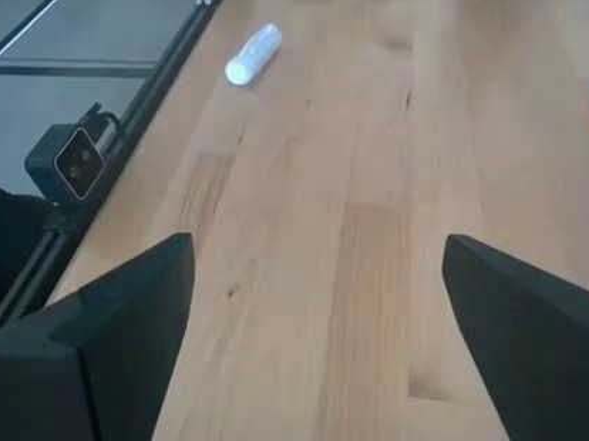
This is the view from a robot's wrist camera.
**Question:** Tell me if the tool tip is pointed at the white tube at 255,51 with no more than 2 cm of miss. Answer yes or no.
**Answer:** no

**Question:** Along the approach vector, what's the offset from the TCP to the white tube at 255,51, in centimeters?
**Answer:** 37.3 cm forward.

